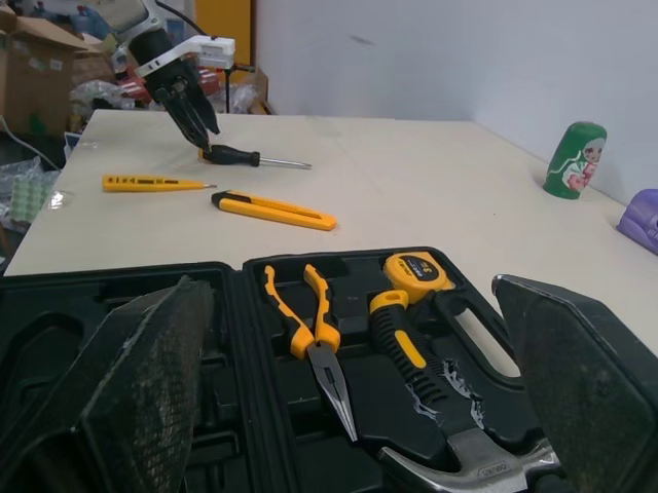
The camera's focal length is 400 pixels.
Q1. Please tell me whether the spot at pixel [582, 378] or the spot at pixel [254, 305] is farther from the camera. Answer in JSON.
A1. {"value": "spot at pixel [254, 305]"}

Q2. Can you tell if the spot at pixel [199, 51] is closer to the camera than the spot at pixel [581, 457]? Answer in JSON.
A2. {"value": false}

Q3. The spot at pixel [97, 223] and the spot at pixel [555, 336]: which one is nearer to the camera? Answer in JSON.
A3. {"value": "spot at pixel [555, 336]"}

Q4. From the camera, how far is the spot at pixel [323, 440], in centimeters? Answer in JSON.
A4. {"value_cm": 21.4}

